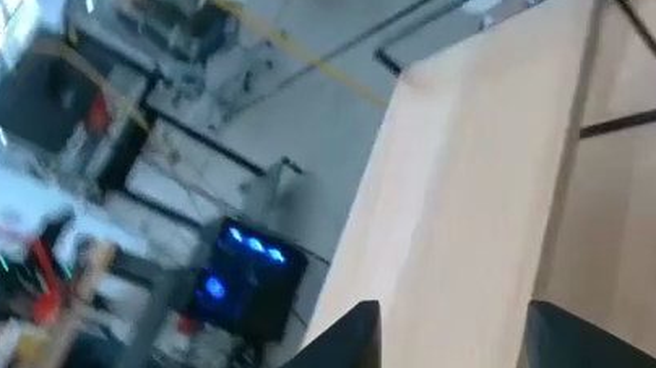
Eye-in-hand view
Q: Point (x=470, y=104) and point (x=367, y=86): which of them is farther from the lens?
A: point (x=367, y=86)
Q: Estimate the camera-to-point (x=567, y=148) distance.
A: about 0.28m
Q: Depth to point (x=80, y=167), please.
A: about 2.72m
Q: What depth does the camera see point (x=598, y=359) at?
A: about 0.07m
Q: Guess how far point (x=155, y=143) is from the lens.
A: about 3.03m
